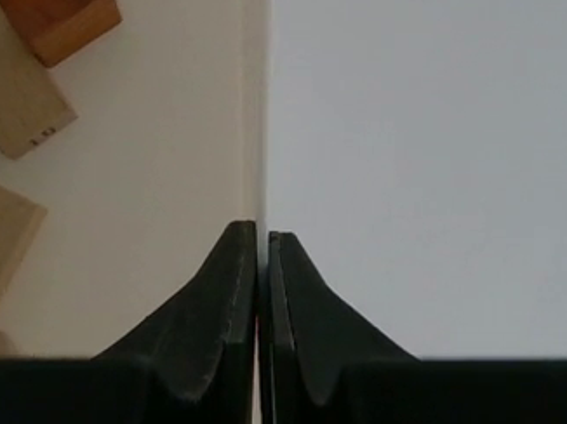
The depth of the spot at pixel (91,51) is 248 mm.
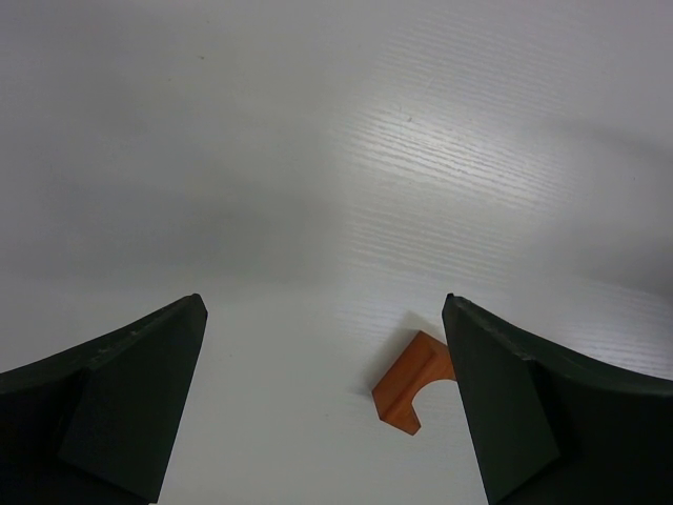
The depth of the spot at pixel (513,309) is 289 mm.
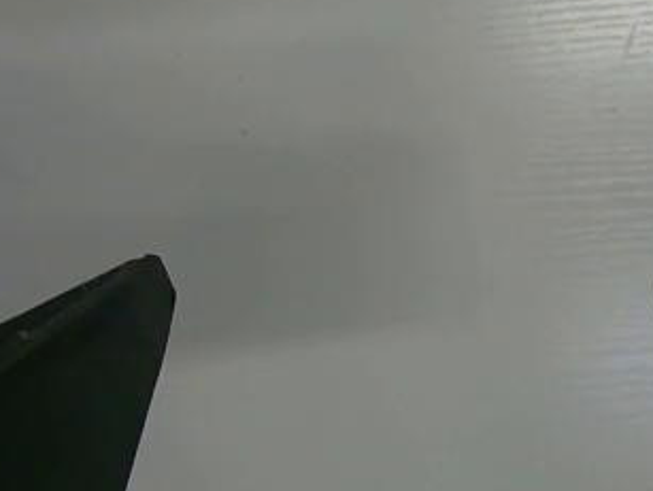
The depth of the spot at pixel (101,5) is 257 mm.
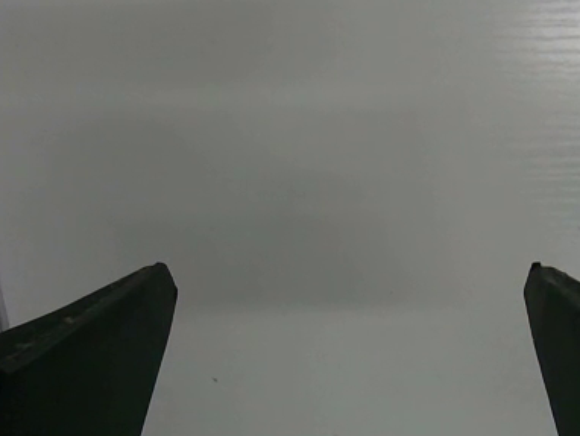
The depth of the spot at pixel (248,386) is 314 mm.
